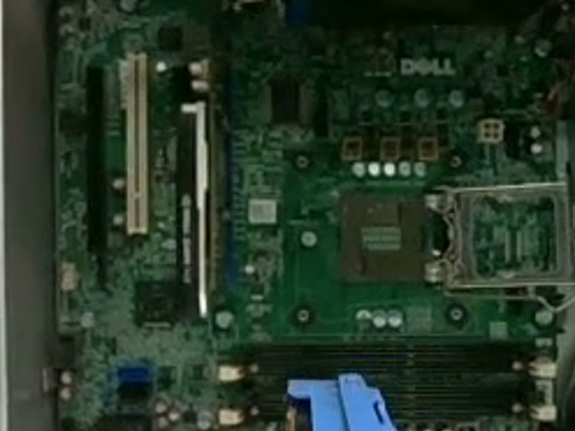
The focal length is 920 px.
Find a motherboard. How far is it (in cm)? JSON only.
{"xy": [293, 198], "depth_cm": 44.7}
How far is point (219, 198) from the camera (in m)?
0.400
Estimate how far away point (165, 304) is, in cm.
44.6
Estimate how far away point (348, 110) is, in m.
0.447
